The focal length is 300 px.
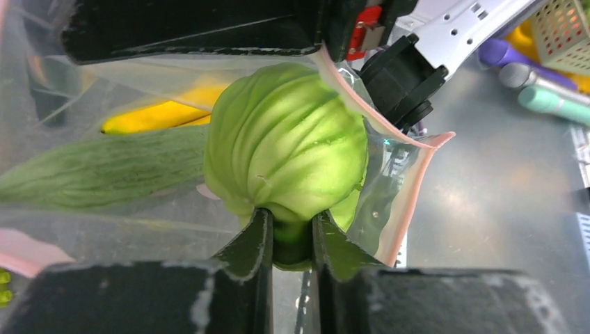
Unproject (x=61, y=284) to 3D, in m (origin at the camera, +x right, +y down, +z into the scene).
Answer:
(-0.026, 0.013, 0.032)

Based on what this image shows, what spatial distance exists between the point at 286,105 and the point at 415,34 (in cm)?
25.7

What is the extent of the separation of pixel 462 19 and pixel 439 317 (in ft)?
1.160

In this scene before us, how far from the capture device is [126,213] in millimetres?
315

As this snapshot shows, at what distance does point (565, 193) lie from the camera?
0.530 metres

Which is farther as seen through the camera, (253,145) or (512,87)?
(512,87)

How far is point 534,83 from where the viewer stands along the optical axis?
55.8 cm

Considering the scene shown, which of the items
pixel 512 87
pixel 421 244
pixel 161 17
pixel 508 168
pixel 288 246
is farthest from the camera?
pixel 512 87

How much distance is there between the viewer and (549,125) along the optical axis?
1.942 feet

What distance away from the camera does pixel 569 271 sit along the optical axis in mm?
465

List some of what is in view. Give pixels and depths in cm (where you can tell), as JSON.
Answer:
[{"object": "banana", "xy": [157, 114]}, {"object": "leafy vegetable", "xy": [97, 170]}, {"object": "green cabbage", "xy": [288, 156], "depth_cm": 11.6}]

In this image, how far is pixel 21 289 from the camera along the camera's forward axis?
26.8 cm

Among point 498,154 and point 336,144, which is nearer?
point 336,144

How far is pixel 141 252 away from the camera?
30.6 cm

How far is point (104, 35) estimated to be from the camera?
0.089 m

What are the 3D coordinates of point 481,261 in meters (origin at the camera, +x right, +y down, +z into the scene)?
(0.258, 0.133, 0.422)

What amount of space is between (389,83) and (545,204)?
397mm

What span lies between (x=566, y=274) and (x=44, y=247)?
26.95 inches
